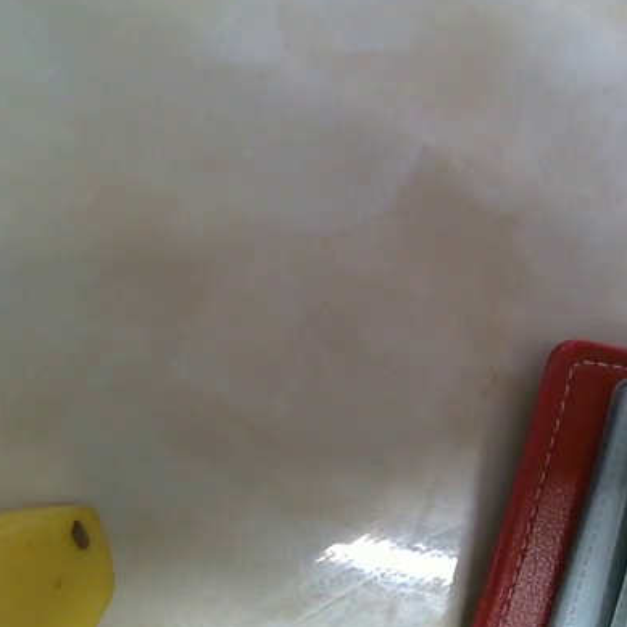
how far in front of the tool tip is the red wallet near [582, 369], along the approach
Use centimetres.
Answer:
1.8
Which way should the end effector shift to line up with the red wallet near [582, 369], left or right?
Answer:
right
